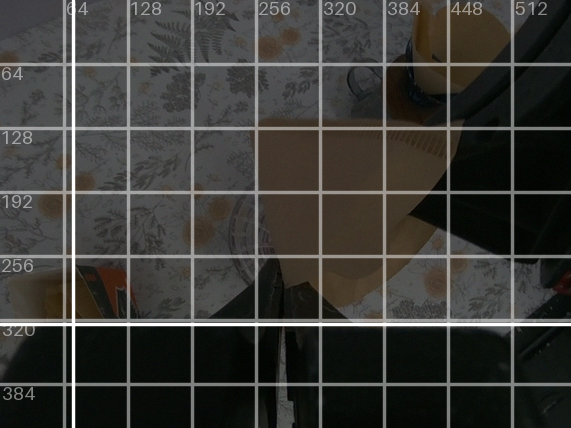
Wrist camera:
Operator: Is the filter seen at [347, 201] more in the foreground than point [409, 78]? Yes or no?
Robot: Yes
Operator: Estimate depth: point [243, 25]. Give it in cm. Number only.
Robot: 51.4
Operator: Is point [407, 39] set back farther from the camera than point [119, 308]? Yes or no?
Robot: Yes
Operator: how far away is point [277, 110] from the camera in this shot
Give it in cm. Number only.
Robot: 49.3
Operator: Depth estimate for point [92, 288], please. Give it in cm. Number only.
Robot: 31.0
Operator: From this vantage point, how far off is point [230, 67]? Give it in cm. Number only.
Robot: 49.8
